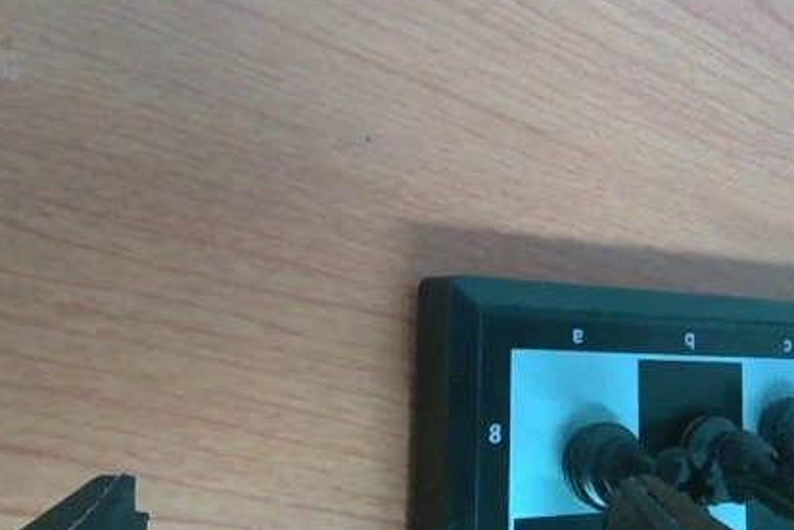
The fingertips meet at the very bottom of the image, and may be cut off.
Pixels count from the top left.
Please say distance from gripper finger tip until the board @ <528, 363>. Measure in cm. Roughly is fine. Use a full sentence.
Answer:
The straight-line distance between the gripper tips and the board @ <528, 363> is 7 cm.
